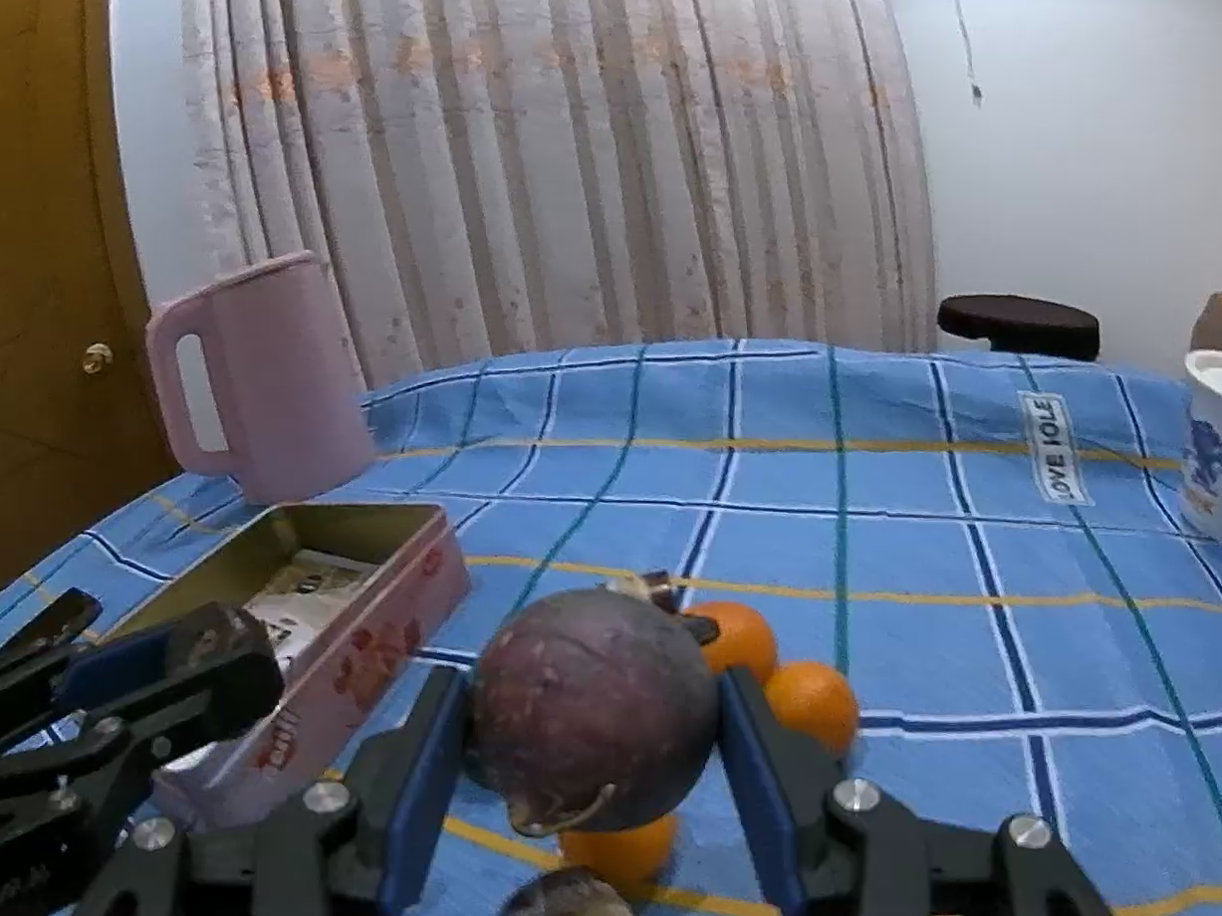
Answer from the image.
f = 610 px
Operator: Answer farther or closer: relative to the camera, which way must the larger dull purple round fruit located at (x=592, y=691) move to reach the pink jug located at (x=270, y=328)?
Robot: farther
Operator: Given that the pink jug located at (x=270, y=328) won't move, must the larger dull purple round fruit located at (x=592, y=691) go left or right to reach it?
Robot: left
Operator: With fingers that open to 0.077 m, is the larger dull purple round fruit located at (x=592, y=691) too wide for the gripper to close around it? True or false?
Robot: false
Operator: Taking the larger dull purple round fruit located at (x=592, y=691) as the starting point, is the pink jug located at (x=270, y=328) up or down in the frame?
Robot: up
